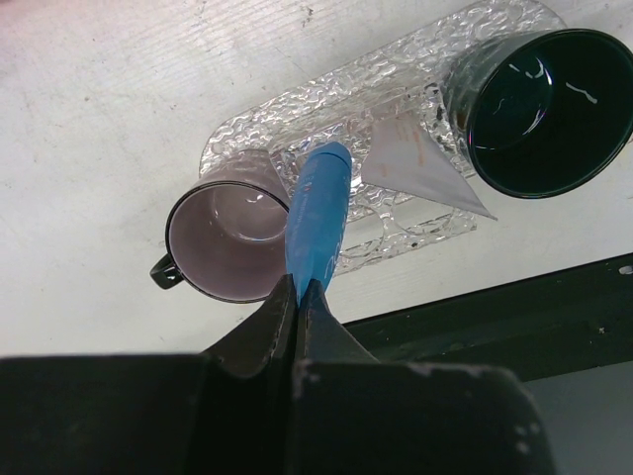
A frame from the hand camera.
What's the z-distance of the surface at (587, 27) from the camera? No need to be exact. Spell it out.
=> twenty-six centimetres
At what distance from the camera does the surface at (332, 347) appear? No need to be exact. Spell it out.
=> eight centimetres
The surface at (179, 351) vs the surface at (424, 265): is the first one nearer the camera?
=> no
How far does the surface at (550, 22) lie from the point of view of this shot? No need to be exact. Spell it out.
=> twenty-six centimetres
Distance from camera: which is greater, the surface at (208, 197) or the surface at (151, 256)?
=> the surface at (151, 256)
